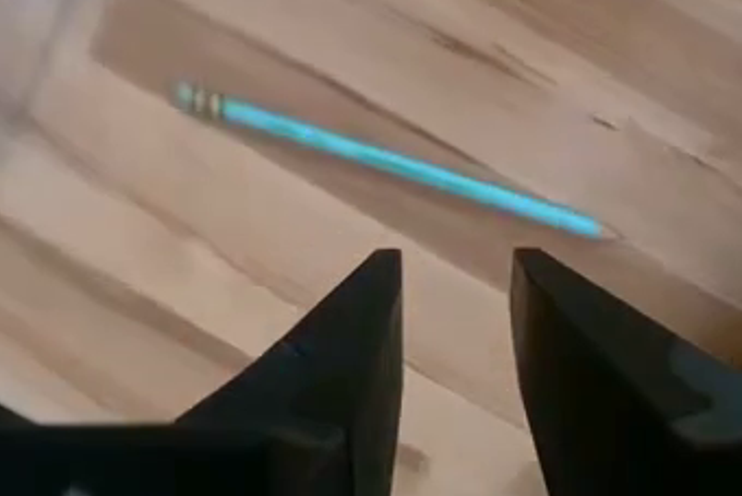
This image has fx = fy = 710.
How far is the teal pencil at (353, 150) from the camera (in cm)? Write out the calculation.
Physical span ~ 18.8 cm
Opposite edges: (174, 94), (601, 229)
Span in pixels = sqrt((601 - 174)**2 + (229 - 94)**2) = 448 px
Depth = focal length * physical span / span in pixels = 710 * 18.8 / 448 = 29.8 cm
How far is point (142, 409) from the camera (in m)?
0.342
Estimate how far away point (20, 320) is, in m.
0.338
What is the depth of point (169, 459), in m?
0.034
